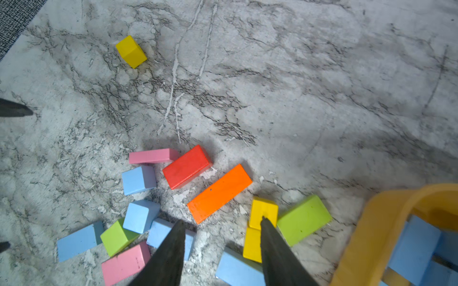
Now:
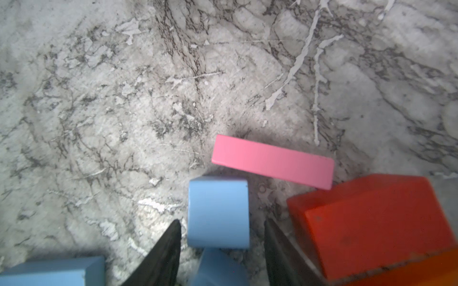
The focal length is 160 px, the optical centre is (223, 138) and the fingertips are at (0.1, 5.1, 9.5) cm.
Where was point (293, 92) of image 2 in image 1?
[167, 124]
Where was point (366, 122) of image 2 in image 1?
[198, 127]
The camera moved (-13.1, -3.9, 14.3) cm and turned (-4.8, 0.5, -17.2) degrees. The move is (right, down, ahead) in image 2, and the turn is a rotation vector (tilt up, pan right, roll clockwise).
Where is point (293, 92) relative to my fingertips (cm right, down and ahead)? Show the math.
Match in image 1: (167, 124)
Lens distortion: small
Without the rotation = (167, 124) rotated by (4.8, -0.5, 17.2) degrees = (173, 94)
Disparity in x = 173 - 293 = -120 px
Pixels from centre = 173 - 223 = -50 px
Depth = (focal length * move right - pixels from centre * move ahead) / disparity = (160 * (-13.1) - (-50) * 14.3) / (-120) = (-2096 - (-715)) / (-120) = -1381 / (-120) = 11.5 cm
Right of the camera ~ 5.1 cm
Down from the camera ~ -3.1 cm
Offset = (right, down, depth) - fingertips = (5.1, -3.1, 11.5) - (0.1, 5.1, 9.5) = (5.0, -8.2, 2.0) cm
Between the fingers? no
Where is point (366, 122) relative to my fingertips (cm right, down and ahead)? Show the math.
Match in image 1: (198, 127)
Lens distortion: small
Without the rotation = (198, 127) rotated by (4.8, -0.5, 17.2) degrees = (203, 106)
Disparity in x = 203 - 366 = -163 px
Pixels from centre = 203 - 223 = -20 px
Depth = (focal length * move right - pixels from centre * move ahead) / disparity = (160 * (-13.1) - (-20) * 14.3) / (-163) = (-2096 - (-286)) / (-163) = -1810 / (-163) = 11.1 cm
Right of the camera = (x - centre x) * depth / focal length = (366 - 223) * 11.1 / 160 = 9.9 cm
Down from the camera = (y - centre y) * depth / focal length = (122 - 138) * 11.1 / 160 = -1.1 cm
Offset = (right, down, depth) - fingertips = (9.9, -1.1, 11.1) - (0.1, 5.1, 9.5) = (9.8, -6.2, 1.6) cm
Between the fingers? no
